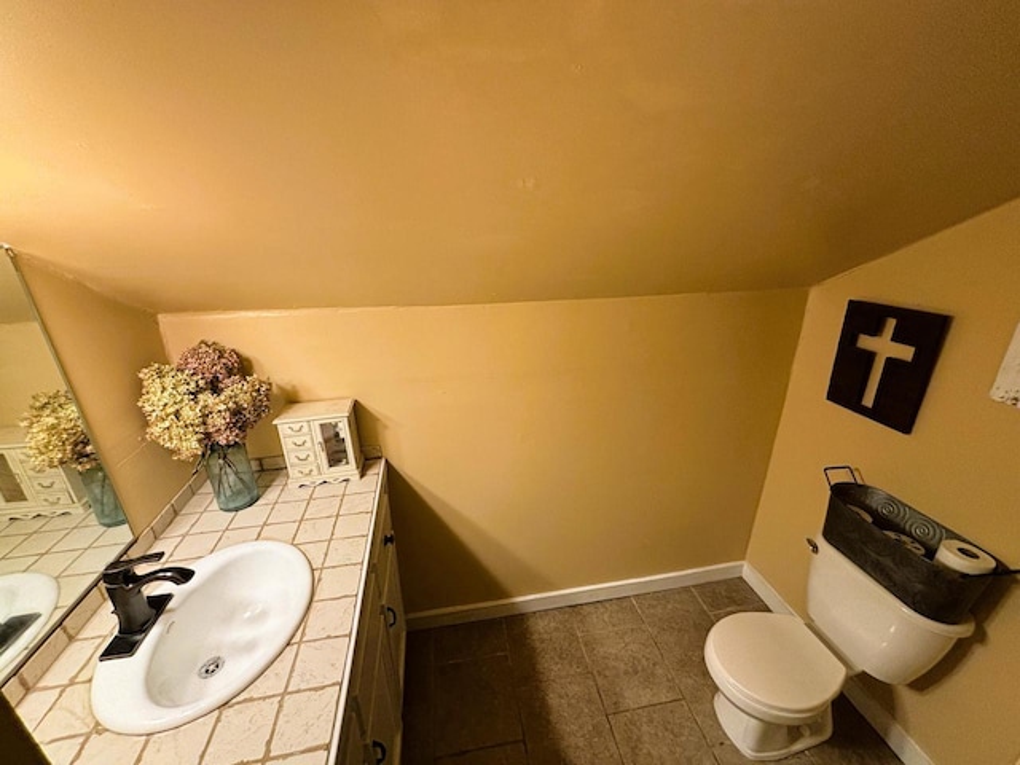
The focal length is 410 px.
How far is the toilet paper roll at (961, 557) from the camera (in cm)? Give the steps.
Opposite edges: (937, 548), (995, 569)
Real size ≈ 15.6 cm
Size in pixels = √((995 − 937)² + (569 − 548)²) = 62 px
Depth = focal length × real size / size in pixels = 410 × 15.6 / 62 = 103.2 cm
